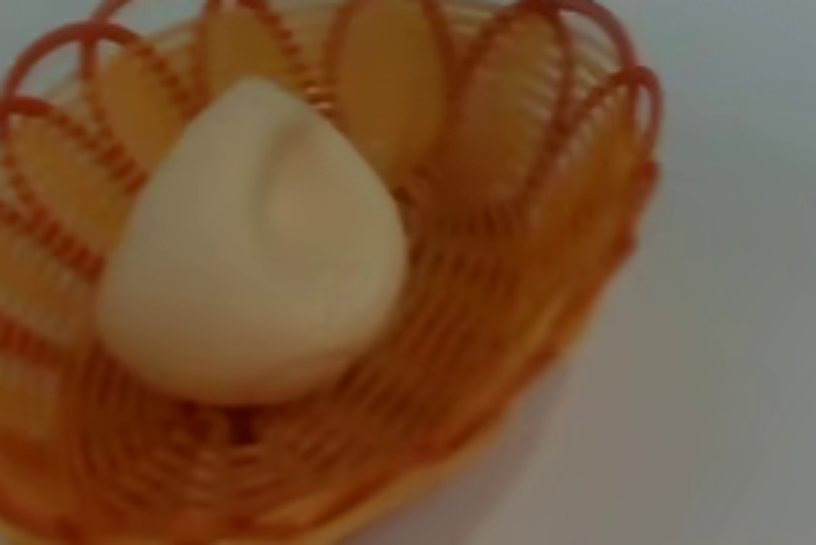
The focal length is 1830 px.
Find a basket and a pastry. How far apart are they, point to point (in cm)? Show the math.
Basket: pixel (7, 483), depth ≈ 30.4 cm
Pastry: pixel (257, 254), depth ≈ 32.7 cm
Difference in the image plane ≈ 5.6 cm
Depth difference = 32.7 − 30.4 = 2.3 cm
Straight-line distance = √(difference in the image plane² + depth difference²) = √(5.6² + 2.3²) = 6.1 cm
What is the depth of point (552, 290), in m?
0.355
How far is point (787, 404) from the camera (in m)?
0.369
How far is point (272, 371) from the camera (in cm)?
33.3
